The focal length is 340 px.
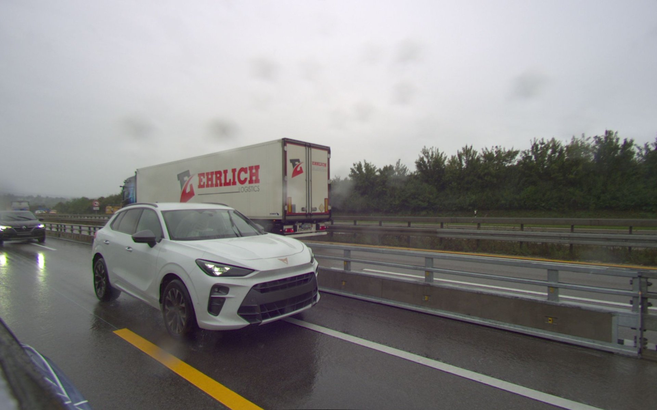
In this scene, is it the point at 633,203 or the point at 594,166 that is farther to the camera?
the point at 594,166

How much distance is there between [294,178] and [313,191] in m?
1.05

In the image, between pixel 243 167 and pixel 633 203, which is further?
pixel 633 203

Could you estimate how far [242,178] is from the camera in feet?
45.5

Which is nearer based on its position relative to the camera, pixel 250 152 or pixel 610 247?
pixel 610 247

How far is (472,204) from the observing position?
3598 cm

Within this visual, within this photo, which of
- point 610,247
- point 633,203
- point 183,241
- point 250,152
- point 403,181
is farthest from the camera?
point 403,181

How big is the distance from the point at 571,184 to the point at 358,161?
29153 mm

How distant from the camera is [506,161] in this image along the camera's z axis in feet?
114

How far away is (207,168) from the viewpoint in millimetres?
15646

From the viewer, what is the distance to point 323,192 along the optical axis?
1178 centimetres

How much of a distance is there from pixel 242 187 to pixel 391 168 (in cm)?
3360

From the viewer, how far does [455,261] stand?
952 cm

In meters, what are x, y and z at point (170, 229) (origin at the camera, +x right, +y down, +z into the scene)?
(-3.11, 0.51, 6.96)

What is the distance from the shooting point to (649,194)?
2730 centimetres

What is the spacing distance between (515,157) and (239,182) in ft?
104

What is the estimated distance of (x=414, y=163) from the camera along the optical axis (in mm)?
40658

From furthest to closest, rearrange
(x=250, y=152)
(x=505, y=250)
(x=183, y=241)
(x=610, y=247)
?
(x=250, y=152)
(x=505, y=250)
(x=610, y=247)
(x=183, y=241)

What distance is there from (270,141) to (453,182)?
3087cm

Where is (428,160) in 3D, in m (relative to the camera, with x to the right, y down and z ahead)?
(12.64, -5.14, 41.13)

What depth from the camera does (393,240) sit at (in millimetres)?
13924

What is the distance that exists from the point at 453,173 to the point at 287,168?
30069 millimetres

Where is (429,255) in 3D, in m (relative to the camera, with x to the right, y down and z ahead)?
(3.36, 1.59, 10.84)
